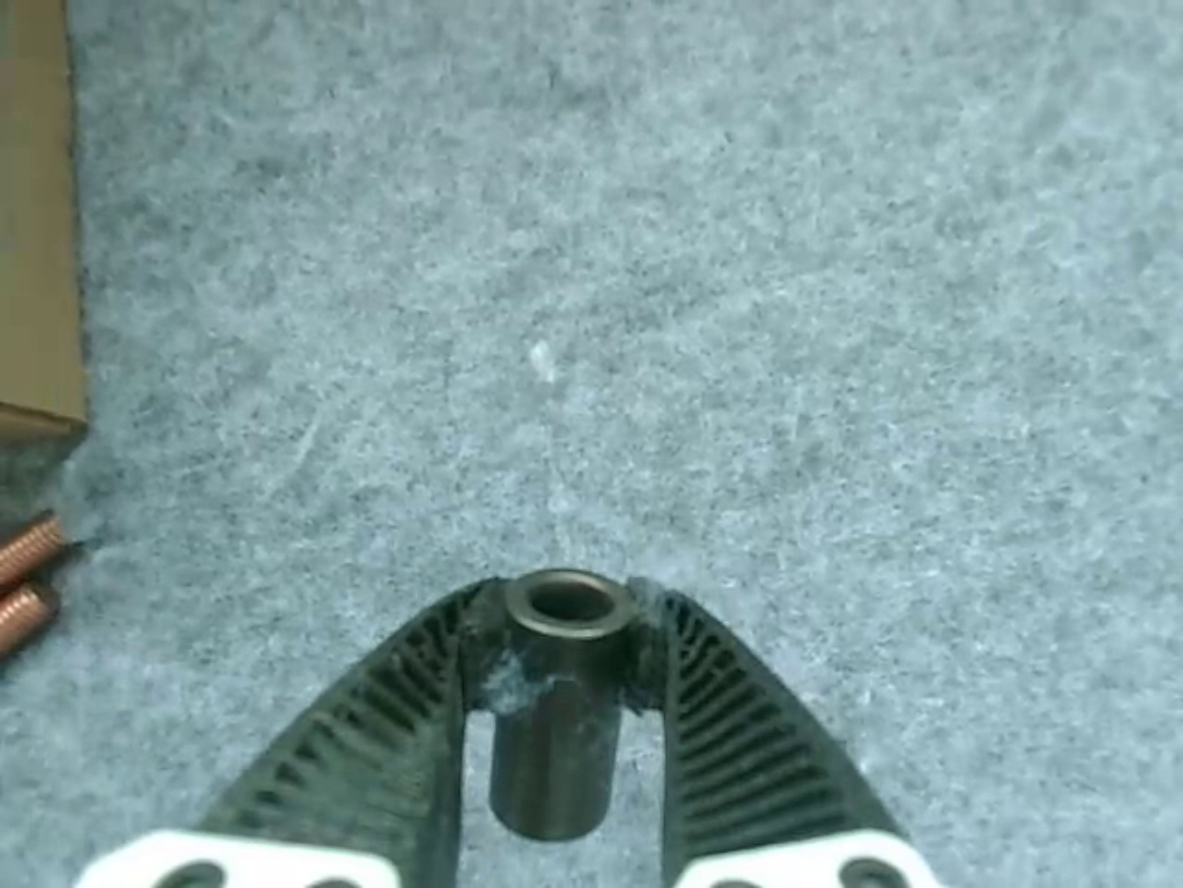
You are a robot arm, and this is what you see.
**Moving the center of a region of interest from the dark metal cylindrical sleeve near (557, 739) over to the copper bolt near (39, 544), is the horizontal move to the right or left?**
left

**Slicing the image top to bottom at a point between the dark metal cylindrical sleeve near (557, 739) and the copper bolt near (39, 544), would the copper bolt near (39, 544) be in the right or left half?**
left

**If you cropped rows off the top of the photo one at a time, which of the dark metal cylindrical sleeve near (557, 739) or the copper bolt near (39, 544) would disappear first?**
the copper bolt

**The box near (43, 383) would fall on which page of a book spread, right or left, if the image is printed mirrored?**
right

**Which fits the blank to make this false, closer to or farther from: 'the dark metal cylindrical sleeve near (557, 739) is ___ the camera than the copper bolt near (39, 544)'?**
farther from

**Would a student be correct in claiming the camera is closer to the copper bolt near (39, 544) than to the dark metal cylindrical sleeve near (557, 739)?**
no

